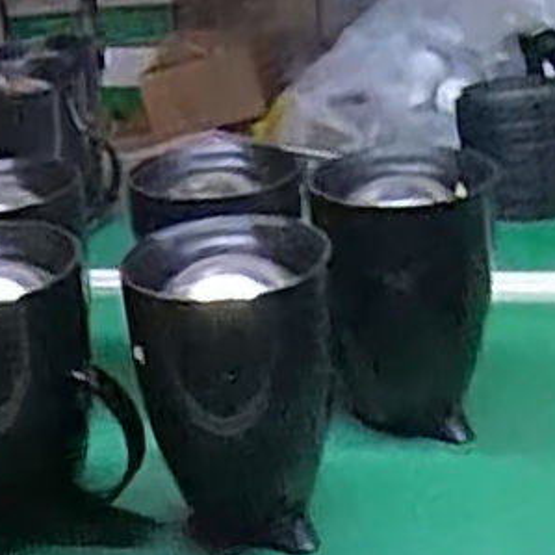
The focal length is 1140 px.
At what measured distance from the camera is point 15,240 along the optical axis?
77.9cm

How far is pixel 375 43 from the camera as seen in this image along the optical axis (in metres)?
2.112

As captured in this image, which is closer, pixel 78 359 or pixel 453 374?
pixel 78 359

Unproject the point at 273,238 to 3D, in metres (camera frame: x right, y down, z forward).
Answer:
(-0.003, -0.026, 0.763)

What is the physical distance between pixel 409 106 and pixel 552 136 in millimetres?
759

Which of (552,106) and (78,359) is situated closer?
(78,359)

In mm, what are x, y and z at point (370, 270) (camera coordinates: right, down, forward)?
(65, -5, 817)

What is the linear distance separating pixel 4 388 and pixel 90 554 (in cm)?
12.4

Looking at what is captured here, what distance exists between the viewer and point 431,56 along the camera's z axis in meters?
2.159

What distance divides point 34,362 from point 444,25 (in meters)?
1.600

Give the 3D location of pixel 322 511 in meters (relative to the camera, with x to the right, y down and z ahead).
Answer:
(0.030, 0.157, 0.766)

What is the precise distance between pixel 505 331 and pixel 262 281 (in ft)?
0.836

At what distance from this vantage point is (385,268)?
0.818 m

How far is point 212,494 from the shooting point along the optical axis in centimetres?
83.2

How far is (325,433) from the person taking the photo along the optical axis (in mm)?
788

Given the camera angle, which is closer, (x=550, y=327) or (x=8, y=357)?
(x=8, y=357)

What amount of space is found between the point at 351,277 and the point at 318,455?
0.128 meters

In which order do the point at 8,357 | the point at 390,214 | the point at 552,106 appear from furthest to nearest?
the point at 552,106, the point at 390,214, the point at 8,357

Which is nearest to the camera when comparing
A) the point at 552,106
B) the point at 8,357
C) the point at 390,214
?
the point at 8,357

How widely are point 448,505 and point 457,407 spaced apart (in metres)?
0.089

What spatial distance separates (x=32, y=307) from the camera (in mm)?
686

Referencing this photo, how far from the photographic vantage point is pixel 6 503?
790 mm

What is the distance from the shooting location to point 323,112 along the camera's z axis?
84.79 inches
